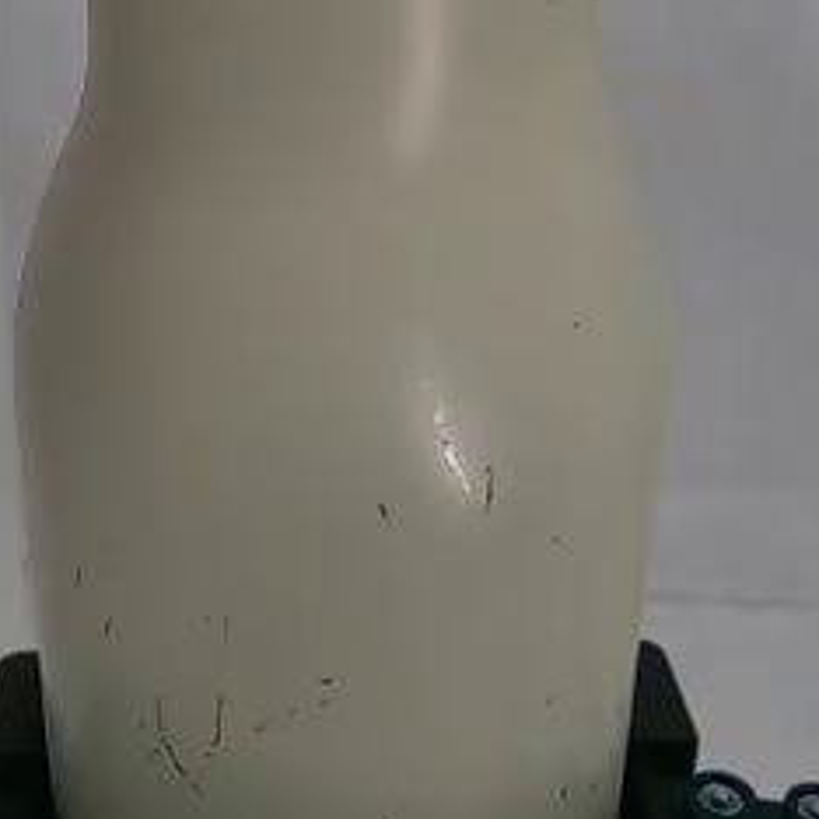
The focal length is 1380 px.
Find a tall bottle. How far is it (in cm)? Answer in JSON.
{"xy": [341, 313], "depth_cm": 11.5}
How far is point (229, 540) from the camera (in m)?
0.122
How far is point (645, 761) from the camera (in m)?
0.149
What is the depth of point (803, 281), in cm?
49.6
